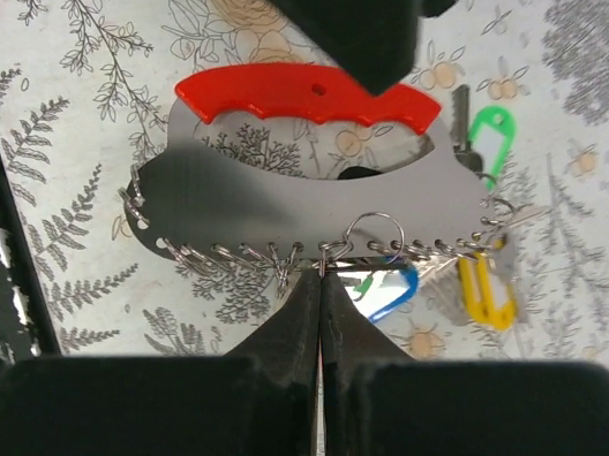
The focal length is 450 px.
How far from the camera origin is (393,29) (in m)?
0.078

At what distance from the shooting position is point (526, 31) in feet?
0.737

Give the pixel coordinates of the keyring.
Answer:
(295, 199)

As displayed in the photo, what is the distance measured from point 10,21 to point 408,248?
0.581ft

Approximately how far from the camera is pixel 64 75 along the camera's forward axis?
0.181 meters

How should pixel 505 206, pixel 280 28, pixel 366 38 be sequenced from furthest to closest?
1. pixel 505 206
2. pixel 280 28
3. pixel 366 38

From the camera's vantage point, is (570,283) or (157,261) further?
(570,283)

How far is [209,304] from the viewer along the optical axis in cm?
19.4

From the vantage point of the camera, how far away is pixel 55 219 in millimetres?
181

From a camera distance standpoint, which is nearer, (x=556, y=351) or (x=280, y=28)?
(x=280, y=28)

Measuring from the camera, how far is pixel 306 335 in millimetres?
91

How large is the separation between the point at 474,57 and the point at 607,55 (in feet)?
0.270

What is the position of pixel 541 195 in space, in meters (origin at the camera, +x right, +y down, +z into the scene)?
(0.123, -0.017, 0.228)

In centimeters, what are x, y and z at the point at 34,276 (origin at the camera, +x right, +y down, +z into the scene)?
(-10.6, 1.9, 18.0)

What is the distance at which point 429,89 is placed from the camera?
0.214 meters

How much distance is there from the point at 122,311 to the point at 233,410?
0.560ft

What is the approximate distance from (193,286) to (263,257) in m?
0.047

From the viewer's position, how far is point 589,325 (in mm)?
236
